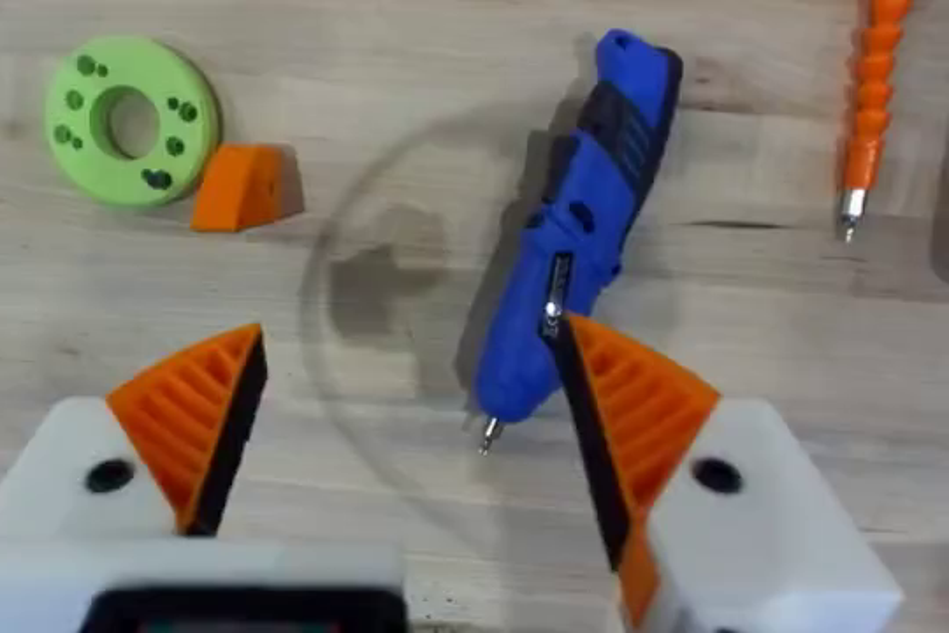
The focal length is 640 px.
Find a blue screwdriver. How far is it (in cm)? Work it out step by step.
Pixel: (603, 167)
Edge pixels: (522, 230), (619, 267)
Apparent span = √((619 − 522)² + (267 − 230)²) = 104 px
True span ≈ 5.3 cm
Depth = focal length × true span ÷ apparent span = 640 × 5.3 ÷ 104 = 32.6 cm
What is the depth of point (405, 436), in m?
0.39
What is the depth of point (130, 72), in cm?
33.7
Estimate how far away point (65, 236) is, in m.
0.37
